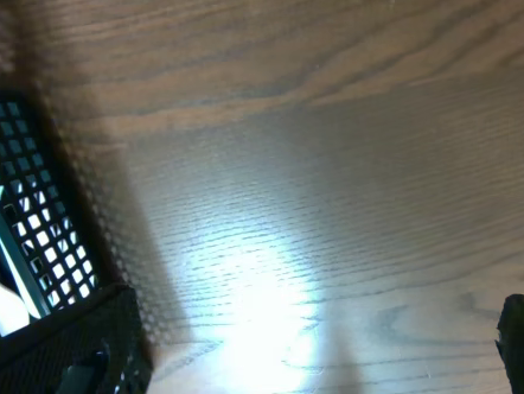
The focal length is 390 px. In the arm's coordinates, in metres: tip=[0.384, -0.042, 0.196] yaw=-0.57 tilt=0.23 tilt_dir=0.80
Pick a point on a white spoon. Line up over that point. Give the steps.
White spoon: pixel (4, 304)
Spot straight below the gripper: (304, 168)
Error right in the image ≈ -0.241 m
Error up in the image ≈ -0.109 m
Image right, in the arm's axes = (cos(yaw), sin(yaw)) = (cos(-0.57), sin(-0.57)) = (0.842, -0.540)
Image up, in the arm's axes = (-sin(yaw), cos(yaw)) = (0.540, 0.842)
Move = error right · image right + error up · image up = -0.241 · (0.842, -0.540) + (-0.109) · (0.540, 0.842) = (-0.262, 0.038) m
Goal = tip + move = (0.384, -0.042) + (-0.262, 0.038) = (0.122, -0.004) m
Distance to move = √((-0.262)² + 0.038²) = 0.265 m
Lined up before the move (within 0.02 m)? 0.265 ≥ 0.02, so no
